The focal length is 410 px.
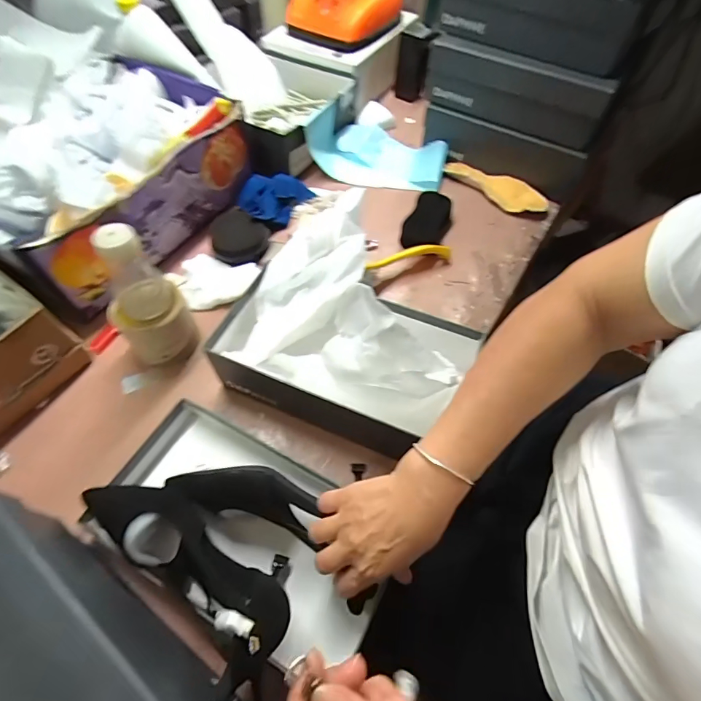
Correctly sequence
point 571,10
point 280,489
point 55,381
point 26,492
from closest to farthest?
point 280,489
point 26,492
point 55,381
point 571,10

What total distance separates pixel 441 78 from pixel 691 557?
774mm

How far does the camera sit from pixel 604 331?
0.326 meters

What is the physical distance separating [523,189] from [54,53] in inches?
38.93

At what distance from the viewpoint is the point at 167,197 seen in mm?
594

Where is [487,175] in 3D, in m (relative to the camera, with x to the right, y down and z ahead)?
(0.259, -0.330, 0.774)

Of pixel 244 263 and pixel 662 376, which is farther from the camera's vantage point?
pixel 244 263

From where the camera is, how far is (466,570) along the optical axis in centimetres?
46.2

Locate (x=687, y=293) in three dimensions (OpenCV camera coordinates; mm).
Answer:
(211, -36, 255)

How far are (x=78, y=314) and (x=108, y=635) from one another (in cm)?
45.5

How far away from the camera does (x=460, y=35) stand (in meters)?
0.677

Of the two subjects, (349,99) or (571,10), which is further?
(349,99)

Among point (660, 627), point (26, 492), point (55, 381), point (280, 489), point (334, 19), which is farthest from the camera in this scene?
point (334, 19)

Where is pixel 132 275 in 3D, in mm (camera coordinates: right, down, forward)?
(-254, -87, 477)

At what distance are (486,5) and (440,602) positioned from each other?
0.823 meters

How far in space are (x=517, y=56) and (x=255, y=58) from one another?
497mm

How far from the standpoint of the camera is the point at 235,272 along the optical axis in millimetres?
637

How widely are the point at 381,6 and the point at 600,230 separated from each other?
0.722 meters

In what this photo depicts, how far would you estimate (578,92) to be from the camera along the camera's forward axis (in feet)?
2.058

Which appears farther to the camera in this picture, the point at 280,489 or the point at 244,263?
the point at 244,263

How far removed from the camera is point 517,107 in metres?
0.671

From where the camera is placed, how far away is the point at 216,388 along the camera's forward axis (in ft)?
1.754

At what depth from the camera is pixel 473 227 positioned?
28.01 inches
